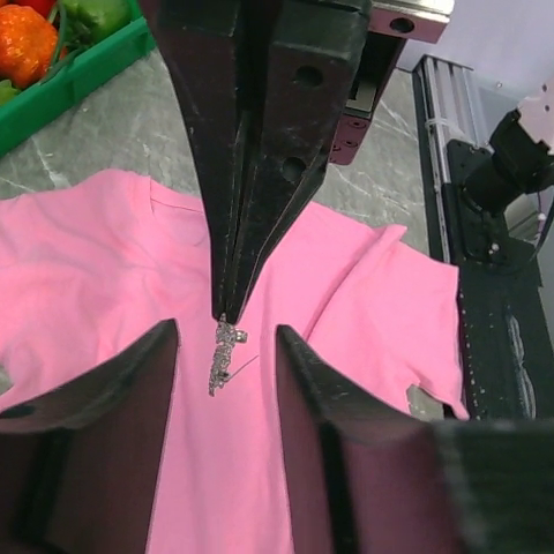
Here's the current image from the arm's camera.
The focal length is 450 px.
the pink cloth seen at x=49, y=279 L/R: Left
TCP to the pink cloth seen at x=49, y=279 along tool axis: 17.4 cm
